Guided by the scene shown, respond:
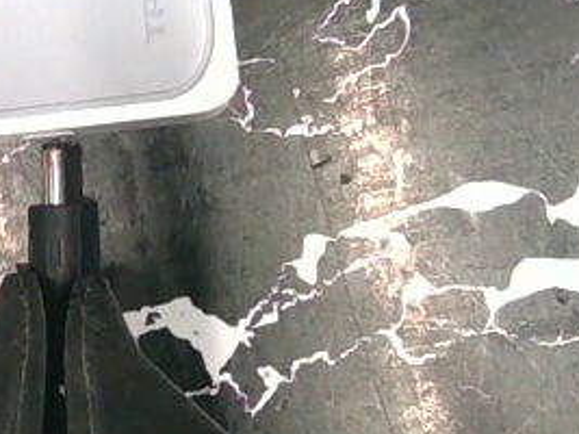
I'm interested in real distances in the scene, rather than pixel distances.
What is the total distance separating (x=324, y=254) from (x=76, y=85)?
0.049 metres

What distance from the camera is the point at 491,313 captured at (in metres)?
0.157

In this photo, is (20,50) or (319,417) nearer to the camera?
(20,50)

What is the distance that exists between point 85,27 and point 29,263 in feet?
0.122

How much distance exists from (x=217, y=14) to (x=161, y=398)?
57 millimetres

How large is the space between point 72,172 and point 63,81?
0.055 ft

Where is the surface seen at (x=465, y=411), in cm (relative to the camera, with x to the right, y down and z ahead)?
(2.6, 3.0, 15.8)

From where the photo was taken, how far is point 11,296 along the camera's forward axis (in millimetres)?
128

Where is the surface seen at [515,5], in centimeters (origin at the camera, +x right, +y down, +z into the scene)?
(3.4, -3.3, 15.6)

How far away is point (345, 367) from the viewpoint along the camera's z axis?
0.511 feet

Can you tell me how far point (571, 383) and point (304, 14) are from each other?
7.0cm

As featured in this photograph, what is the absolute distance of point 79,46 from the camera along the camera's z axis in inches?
5.04

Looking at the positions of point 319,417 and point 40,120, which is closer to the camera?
point 40,120

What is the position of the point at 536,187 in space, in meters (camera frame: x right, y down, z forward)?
(0.037, -0.005, 0.157)

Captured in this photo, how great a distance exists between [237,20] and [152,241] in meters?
0.038

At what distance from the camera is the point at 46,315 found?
4.80 inches

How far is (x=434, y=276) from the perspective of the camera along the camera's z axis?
0.513 feet

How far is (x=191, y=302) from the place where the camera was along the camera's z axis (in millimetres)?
153

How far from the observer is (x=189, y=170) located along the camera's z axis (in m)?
0.152

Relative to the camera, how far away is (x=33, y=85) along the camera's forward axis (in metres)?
0.128
